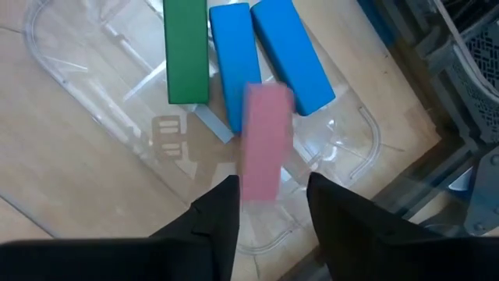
Report the horizontal and vertical correction that brings the gripper in line with the green block at (187, 51). Give it in meters. Round it. Answer in a sentence.
Answer: To face the green block at (187, 51) head-on, the hand should translate 0.05 meters to the left and 0.05 meters up.
In this picture, how far from the camera is the green block at (187, 51), in meters? Round it. Answer in a sentence.
Answer: The range from the camera to the green block at (187, 51) is 0.15 meters.
